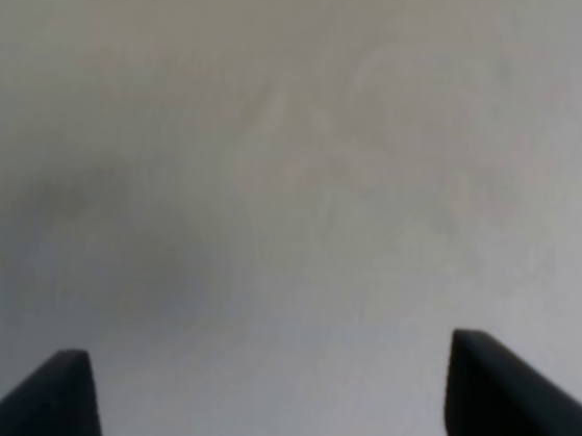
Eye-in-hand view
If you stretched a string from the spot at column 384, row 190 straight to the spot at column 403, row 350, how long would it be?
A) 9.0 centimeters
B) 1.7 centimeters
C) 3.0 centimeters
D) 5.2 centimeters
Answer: A) 9.0 centimeters
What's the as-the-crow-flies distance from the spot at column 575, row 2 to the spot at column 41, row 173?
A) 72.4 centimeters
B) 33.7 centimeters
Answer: B) 33.7 centimeters
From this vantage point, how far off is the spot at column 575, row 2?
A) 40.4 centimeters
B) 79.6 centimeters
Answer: A) 40.4 centimeters
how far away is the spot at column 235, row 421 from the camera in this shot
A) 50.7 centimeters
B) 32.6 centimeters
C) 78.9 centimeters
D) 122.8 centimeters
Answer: B) 32.6 centimeters
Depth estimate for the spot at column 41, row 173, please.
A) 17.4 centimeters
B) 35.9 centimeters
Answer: B) 35.9 centimeters
